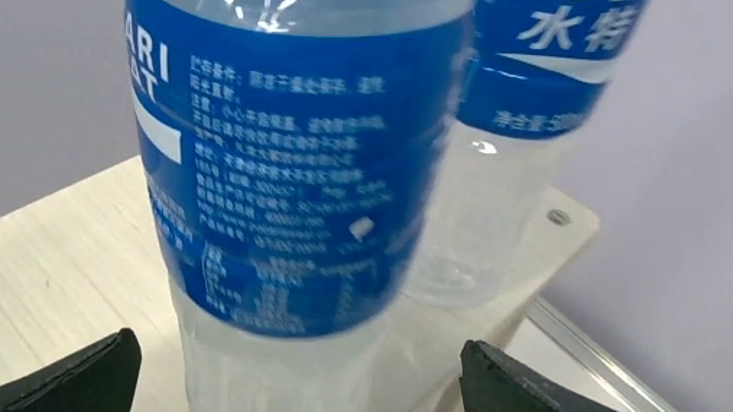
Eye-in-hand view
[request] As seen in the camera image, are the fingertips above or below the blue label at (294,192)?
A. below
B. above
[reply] A
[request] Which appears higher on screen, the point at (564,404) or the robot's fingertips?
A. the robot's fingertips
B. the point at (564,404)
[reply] A
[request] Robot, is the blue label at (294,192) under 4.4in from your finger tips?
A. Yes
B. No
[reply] A
